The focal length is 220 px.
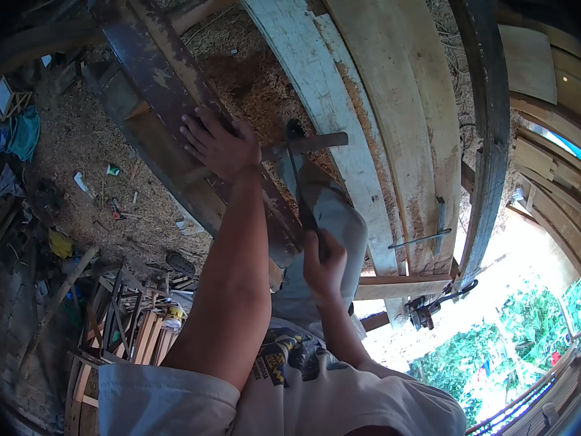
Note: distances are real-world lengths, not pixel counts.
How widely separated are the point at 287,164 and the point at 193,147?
49.8 centimetres

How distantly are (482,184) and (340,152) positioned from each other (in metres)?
0.58

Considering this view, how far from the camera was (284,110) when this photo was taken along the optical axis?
829mm

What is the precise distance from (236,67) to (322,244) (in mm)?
747

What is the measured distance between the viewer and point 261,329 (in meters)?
0.22

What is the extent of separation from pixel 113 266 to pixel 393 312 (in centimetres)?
229.0

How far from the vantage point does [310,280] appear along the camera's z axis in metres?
0.36

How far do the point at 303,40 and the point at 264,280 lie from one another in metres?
0.42

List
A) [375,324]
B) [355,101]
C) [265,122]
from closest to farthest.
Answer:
[355,101], [265,122], [375,324]

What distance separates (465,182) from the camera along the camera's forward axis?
69.7 cm

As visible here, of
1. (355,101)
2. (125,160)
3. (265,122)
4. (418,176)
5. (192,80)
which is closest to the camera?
(192,80)

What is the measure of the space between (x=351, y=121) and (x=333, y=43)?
0.585 ft

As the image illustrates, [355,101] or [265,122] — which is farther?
[265,122]

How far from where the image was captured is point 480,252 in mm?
815

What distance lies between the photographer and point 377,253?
729 millimetres

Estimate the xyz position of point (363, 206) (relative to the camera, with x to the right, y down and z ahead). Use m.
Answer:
(0.202, -0.031, 0.595)

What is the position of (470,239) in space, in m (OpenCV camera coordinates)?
(0.820, 0.091, 0.768)

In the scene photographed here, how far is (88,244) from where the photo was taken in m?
1.35

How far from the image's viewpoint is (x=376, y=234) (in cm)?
66.4

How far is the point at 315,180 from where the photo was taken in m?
0.75

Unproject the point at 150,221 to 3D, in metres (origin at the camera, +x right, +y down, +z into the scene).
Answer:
(-0.932, 0.014, 1.281)

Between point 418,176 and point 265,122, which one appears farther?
point 265,122
